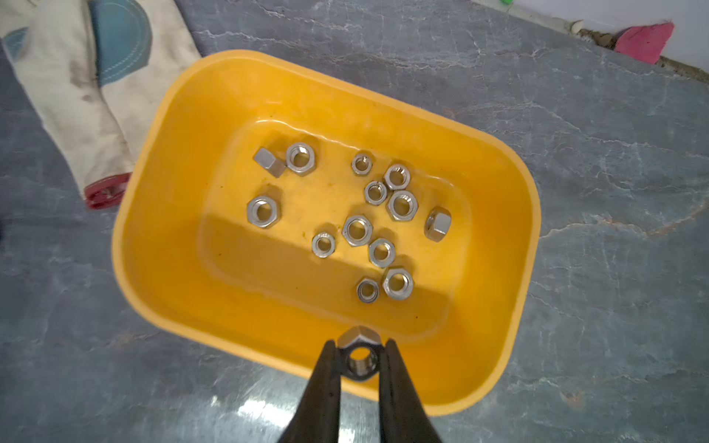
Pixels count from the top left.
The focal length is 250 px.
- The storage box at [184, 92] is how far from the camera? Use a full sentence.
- From the viewpoint of this photo, the storage box at [184, 92] is 157 mm away.
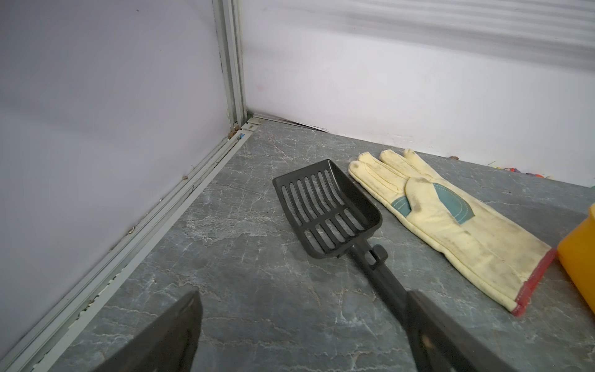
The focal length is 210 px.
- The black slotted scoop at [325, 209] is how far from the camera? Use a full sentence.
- From the viewpoint of this photo, the black slotted scoop at [325, 209] is 276 mm away.
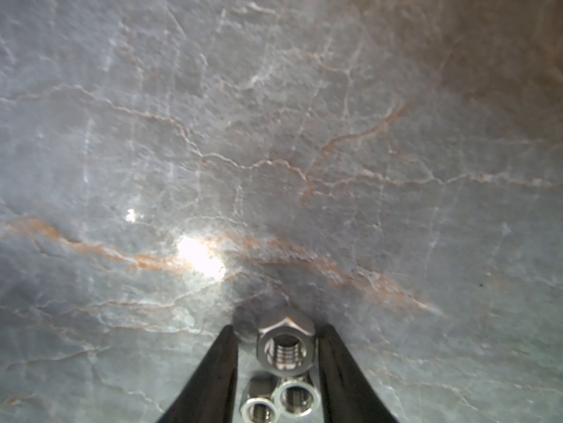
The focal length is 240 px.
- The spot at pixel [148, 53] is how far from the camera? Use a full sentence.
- From the viewpoint of this photo, the spot at pixel [148, 53] is 73 mm away.
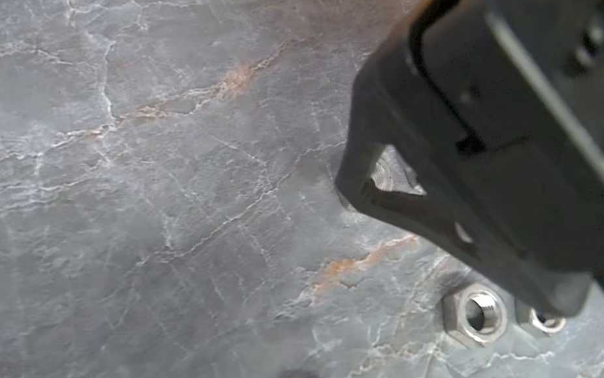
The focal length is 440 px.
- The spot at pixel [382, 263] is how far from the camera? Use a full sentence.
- From the viewpoint of this photo, the spot at pixel [382, 263] is 204 mm away.
